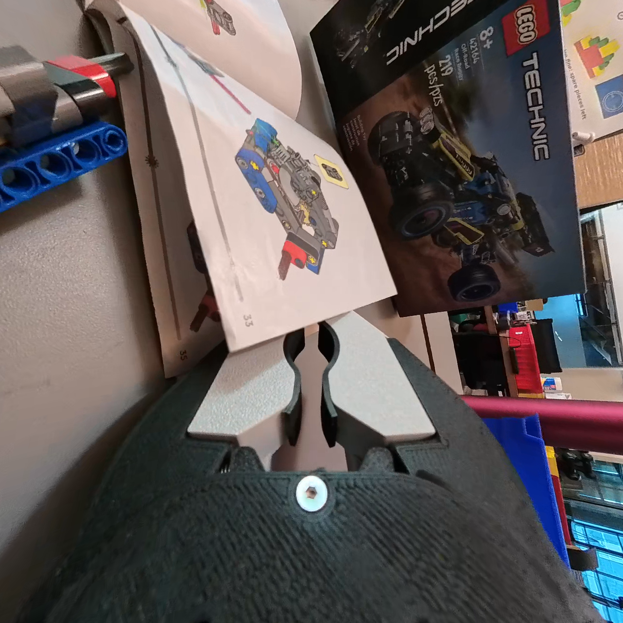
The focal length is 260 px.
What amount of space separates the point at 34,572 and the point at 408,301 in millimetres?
267

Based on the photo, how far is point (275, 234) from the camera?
9.3 cm

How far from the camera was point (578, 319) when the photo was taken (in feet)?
16.33

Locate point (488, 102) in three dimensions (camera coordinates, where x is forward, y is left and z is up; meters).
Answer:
(0.170, -0.115, 0.136)

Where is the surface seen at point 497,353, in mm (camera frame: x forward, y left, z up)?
(1439, -1022, -230)

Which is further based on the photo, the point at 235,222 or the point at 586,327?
the point at 586,327

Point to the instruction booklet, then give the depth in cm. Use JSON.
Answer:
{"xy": [269, 202], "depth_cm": 9.6}

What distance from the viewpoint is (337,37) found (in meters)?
0.20

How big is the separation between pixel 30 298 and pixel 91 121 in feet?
0.16

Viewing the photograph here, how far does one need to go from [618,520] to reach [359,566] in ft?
24.36

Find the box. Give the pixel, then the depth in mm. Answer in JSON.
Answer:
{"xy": [455, 168], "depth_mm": 194}

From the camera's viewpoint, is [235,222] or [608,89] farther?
[608,89]

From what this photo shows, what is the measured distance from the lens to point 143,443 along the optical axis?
6.2 centimetres

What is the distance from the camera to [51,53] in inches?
3.16

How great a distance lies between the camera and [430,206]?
212 millimetres

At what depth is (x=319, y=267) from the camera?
10.6 centimetres

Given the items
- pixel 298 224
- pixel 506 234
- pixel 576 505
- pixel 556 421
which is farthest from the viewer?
pixel 576 505

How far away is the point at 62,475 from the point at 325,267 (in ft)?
0.34

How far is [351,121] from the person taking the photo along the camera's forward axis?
0.21 m
